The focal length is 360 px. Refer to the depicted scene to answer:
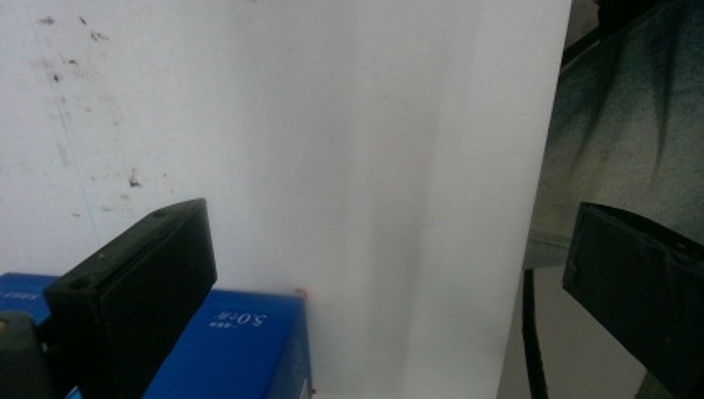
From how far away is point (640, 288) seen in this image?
0.235ft

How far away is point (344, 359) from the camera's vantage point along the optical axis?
27.0 cm

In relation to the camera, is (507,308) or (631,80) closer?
(507,308)

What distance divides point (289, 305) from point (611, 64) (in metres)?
0.342

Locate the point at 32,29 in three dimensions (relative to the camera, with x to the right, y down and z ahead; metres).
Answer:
(-0.188, -0.100, 0.211)

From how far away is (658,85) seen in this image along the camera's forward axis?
28.9 centimetres

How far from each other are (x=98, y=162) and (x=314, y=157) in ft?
0.480

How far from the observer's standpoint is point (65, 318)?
0.187 feet

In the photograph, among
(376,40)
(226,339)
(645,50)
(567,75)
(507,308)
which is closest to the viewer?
(376,40)

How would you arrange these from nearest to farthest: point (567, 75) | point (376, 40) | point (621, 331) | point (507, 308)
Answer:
point (621, 331), point (376, 40), point (507, 308), point (567, 75)

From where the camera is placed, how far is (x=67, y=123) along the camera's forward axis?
230mm

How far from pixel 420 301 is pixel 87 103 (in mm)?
248

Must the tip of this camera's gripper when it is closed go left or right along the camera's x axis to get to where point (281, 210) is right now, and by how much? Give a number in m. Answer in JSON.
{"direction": "left", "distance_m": 0.055}

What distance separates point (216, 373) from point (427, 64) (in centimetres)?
20.0

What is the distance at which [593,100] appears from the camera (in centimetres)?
31.9

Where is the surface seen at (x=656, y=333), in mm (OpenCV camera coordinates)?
(59, 26, 69)

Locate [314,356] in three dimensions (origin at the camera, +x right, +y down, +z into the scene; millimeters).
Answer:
(-29, 119, 273)

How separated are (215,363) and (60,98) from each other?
0.189m

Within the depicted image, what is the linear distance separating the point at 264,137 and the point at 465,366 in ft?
0.692

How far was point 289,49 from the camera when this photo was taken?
19.6 cm

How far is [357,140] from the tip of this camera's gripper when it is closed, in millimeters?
105

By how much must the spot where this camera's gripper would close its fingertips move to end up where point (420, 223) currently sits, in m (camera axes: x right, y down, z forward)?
(0.033, 0.007, 0.109)

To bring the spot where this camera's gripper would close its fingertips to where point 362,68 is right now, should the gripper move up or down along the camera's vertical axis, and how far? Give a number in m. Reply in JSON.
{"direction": "up", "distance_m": 0.078}

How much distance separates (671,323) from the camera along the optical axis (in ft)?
0.216

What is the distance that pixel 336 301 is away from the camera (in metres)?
0.252

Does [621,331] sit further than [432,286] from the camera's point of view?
No
